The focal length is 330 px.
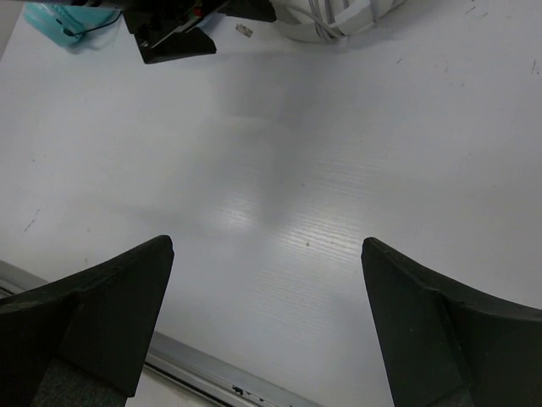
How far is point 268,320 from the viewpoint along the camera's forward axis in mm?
329

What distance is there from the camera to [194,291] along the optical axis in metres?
0.366

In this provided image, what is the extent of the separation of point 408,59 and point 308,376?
32.4cm

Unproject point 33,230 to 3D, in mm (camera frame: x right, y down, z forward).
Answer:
(-366, 43, 490)

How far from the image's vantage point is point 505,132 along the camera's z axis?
28.9 centimetres

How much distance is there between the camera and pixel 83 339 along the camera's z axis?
0.082 metres

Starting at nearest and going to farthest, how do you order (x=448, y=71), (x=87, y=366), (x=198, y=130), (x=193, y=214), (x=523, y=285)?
(x=87, y=366) → (x=523, y=285) → (x=448, y=71) → (x=193, y=214) → (x=198, y=130)

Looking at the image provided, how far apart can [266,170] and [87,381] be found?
29.7 centimetres

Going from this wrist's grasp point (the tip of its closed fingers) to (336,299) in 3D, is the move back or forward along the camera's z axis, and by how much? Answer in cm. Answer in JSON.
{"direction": "forward", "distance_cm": 16.0}

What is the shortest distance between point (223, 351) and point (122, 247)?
0.623 ft

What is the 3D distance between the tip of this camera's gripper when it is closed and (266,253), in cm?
20.0

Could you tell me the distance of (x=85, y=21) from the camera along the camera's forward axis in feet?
1.692

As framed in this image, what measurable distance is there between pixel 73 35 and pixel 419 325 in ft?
2.077

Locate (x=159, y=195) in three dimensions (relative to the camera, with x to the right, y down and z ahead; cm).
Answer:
(-14.9, -0.7, 41.6)

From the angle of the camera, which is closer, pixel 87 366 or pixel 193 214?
pixel 87 366

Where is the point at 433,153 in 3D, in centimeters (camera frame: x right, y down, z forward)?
(14.4, -4.4, 30.7)

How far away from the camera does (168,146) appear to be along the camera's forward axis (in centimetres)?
42.9

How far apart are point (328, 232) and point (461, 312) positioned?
25.8 centimetres

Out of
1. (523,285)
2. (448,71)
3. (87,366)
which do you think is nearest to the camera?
(87,366)

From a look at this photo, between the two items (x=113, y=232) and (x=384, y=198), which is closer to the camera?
(x=384, y=198)

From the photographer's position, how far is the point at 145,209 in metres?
0.420

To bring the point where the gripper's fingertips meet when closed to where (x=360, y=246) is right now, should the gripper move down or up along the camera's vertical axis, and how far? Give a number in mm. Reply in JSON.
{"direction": "down", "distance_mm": 23}

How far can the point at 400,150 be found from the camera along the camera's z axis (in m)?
0.319

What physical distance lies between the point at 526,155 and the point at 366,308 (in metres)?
0.189

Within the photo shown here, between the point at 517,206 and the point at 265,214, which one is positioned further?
the point at 265,214

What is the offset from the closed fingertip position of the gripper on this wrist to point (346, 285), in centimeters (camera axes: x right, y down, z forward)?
(6.9, 5.9, 16.0)

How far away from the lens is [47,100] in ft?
1.815
